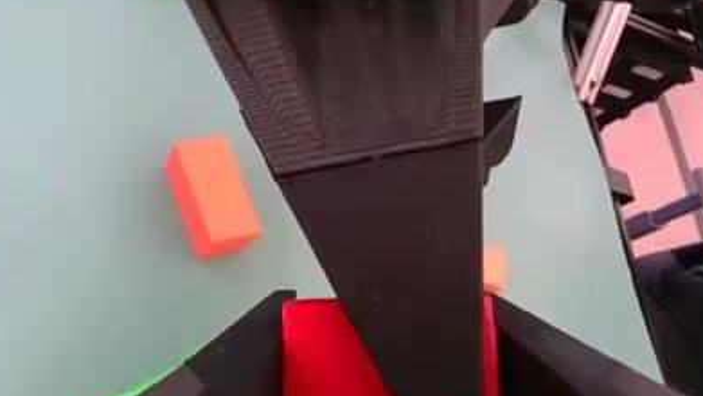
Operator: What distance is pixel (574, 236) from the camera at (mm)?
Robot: Estimated at 489 millimeters.
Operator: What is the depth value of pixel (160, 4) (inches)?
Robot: 14.9 inches, roughly.
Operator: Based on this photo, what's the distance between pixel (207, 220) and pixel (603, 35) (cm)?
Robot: Looks like 45.5 centimeters.
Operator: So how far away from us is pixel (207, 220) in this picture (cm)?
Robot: Close to 30.3 centimeters.
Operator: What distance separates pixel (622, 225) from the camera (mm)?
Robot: Looks like 530 millimeters.
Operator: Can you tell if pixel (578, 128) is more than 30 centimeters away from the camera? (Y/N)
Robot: Y
